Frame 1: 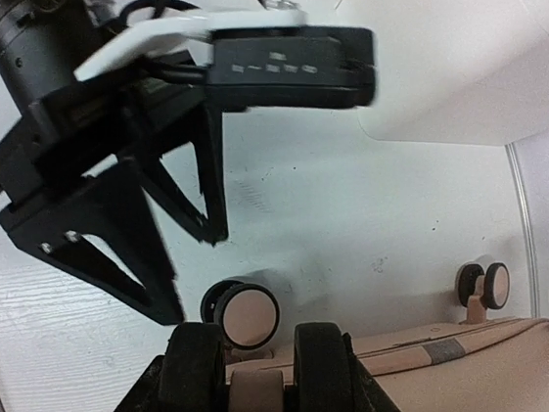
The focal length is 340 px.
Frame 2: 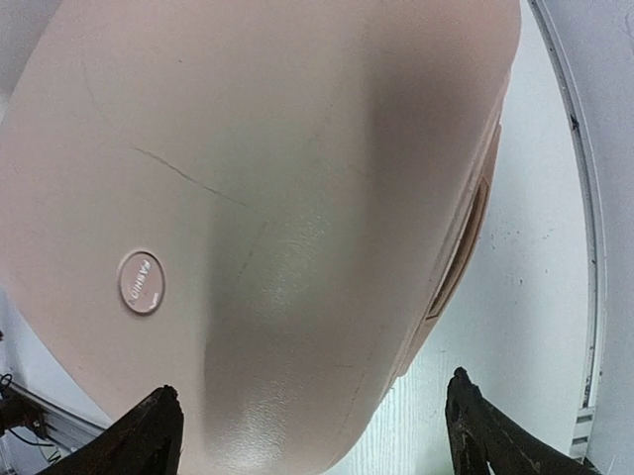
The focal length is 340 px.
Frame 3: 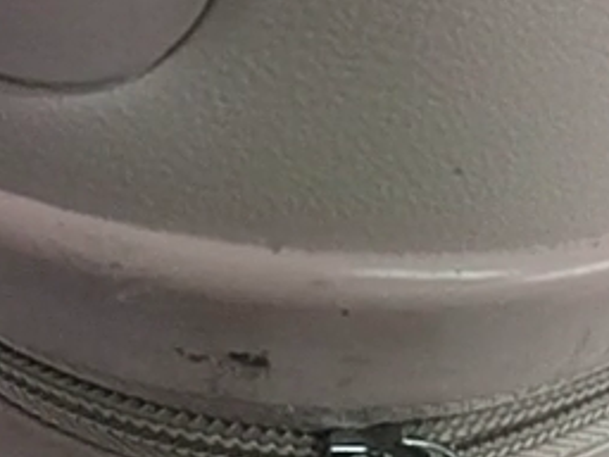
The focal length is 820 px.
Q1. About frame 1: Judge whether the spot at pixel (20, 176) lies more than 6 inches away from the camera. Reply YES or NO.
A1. NO.

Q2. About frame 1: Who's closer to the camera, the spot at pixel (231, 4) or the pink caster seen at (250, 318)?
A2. Pretty sure it's the pink caster seen at (250, 318).

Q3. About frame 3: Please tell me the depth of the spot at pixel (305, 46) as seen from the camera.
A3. Estimated at 2.3 inches.

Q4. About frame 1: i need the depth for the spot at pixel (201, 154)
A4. That's 6.5 inches.

